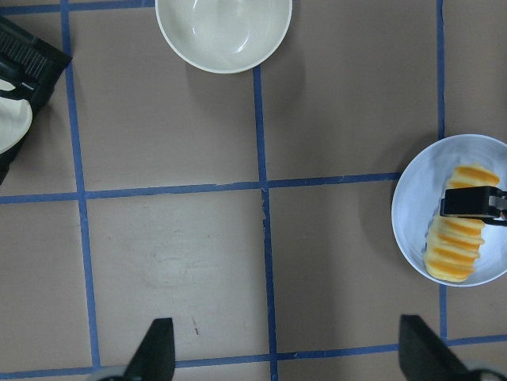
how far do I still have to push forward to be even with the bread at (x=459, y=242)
0.293 m.
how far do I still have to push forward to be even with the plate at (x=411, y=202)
0.335 m.
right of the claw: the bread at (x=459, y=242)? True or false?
True.
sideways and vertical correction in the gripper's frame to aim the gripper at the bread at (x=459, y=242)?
Right by 0.242 m and down by 0.037 m.
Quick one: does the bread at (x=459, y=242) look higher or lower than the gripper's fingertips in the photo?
Higher.
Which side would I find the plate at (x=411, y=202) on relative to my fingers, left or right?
Right.
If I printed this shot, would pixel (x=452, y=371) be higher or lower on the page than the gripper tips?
Lower.
